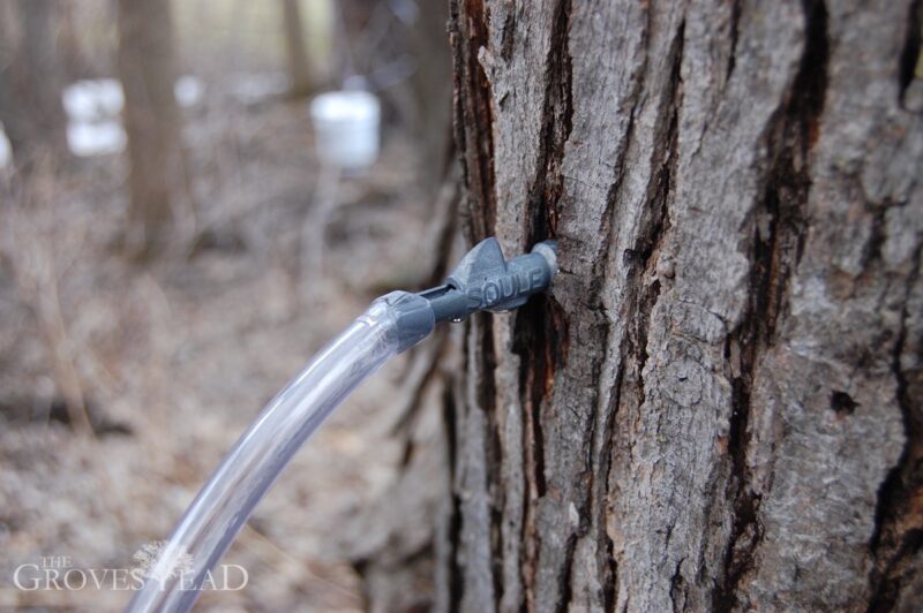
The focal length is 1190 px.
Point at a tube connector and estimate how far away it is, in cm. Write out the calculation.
Pixel: (493, 280)
Opposite edges: (429, 303), (556, 257)
Size in the image = √((556 - 429)² + (303 - 257)²) = 135 px
Real size ≈ 3.3 cm
Depth = focal length · real size / size in the image = 1190 · 3.3 / 135 = 29.1 cm
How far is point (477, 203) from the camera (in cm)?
30.6
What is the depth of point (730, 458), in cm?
28.2
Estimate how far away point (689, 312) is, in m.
0.280
